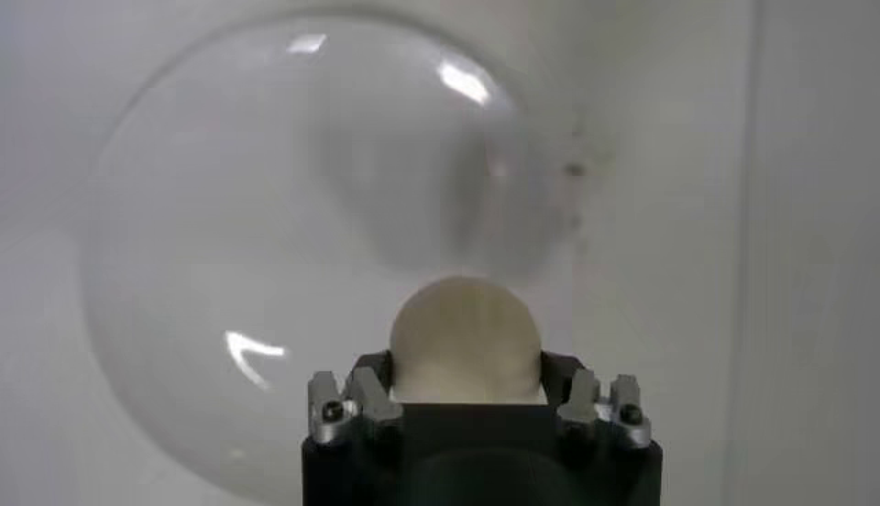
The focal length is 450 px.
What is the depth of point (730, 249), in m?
0.349
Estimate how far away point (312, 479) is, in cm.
13.1
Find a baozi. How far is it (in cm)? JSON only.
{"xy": [464, 340], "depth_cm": 20.9}
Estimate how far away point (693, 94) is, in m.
0.338
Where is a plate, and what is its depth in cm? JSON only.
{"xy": [206, 246], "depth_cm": 28.9}
